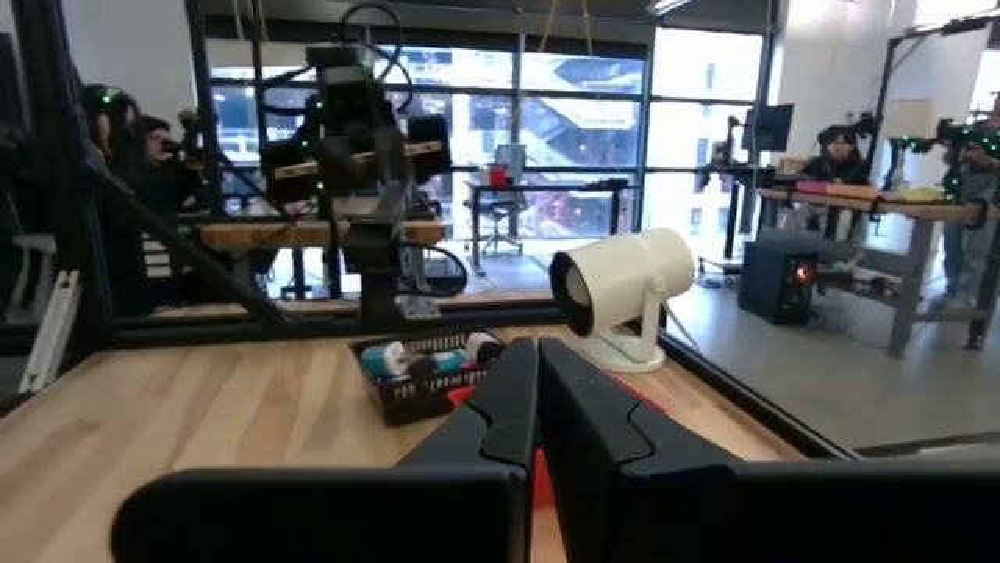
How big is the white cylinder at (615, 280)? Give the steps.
True size ≈ 17.2 cm
Edge pixels: (556, 300), (691, 255)
Apparent size = √((691 - 556)² + (300 - 255)²) = 142 px
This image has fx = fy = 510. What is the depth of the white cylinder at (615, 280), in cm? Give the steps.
Depth = focal length · true size / apparent size = 510 · 17.2 / 142 = 61.8 cm
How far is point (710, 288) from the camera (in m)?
3.872
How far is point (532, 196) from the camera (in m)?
4.385
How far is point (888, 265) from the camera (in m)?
2.776
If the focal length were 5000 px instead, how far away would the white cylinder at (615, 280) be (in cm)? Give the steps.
Depth = focal length · true size / apparent size = 5000 · 17.2 / 142 = 605.6 cm
